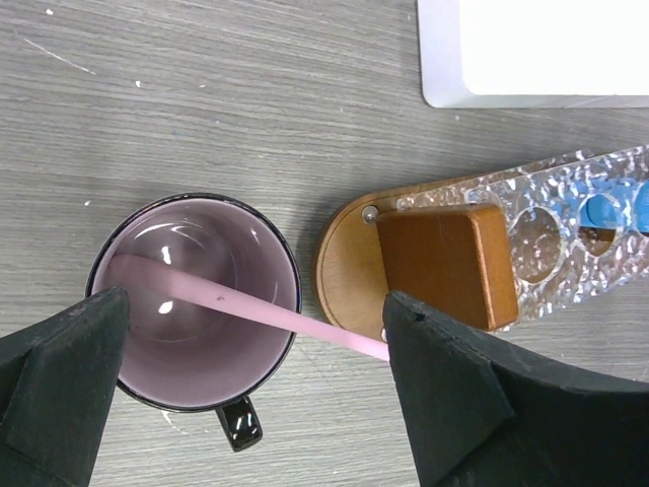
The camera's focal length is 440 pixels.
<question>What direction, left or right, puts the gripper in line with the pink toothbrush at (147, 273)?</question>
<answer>left</answer>
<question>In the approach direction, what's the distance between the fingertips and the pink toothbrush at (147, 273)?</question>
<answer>around 1.5 inches</answer>
